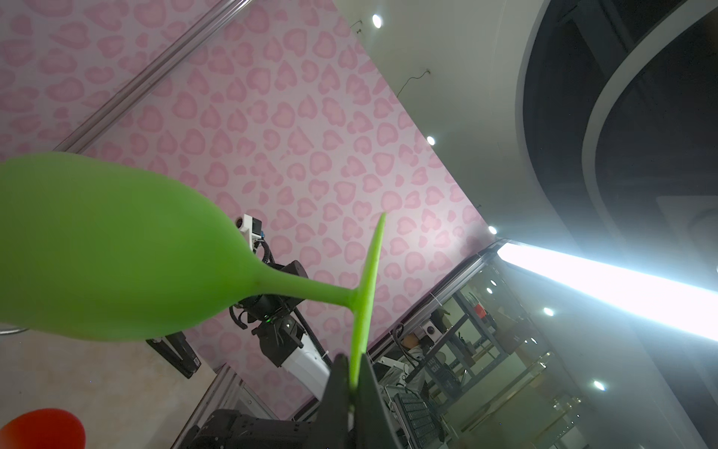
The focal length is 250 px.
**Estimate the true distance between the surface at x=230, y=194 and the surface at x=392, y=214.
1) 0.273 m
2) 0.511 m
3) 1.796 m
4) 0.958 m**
2) 0.511 m

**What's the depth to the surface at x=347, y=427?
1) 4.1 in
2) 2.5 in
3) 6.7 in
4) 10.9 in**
2) 2.5 in

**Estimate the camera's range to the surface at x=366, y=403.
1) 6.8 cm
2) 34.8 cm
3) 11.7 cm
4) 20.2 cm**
1) 6.8 cm

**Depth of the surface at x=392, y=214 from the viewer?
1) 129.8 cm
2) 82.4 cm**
2) 82.4 cm

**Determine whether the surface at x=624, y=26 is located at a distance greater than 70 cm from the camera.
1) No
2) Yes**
2) Yes

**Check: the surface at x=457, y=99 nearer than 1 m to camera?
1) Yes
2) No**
2) No

